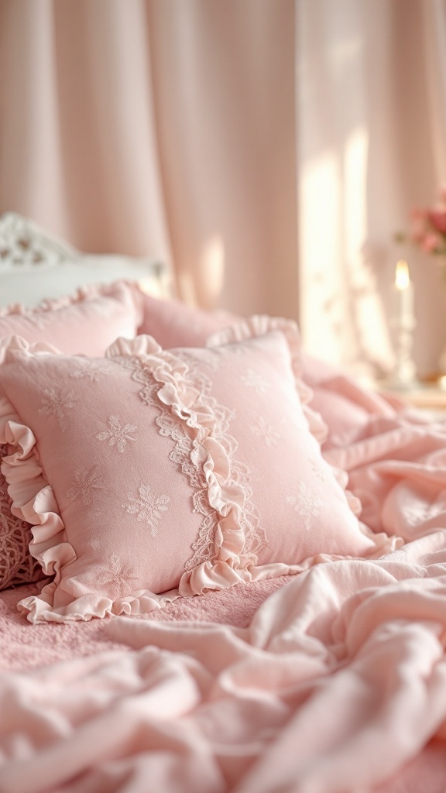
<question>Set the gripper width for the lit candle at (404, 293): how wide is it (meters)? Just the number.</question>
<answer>0.04</answer>
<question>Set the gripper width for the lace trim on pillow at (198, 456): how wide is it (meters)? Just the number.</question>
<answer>0.10</answer>
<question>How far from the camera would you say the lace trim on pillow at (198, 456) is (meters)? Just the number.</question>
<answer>1.90</answer>
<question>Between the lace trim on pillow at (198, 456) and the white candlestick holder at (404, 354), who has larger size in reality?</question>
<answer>lace trim on pillow</answer>
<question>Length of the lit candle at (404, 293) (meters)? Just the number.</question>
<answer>0.15</answer>
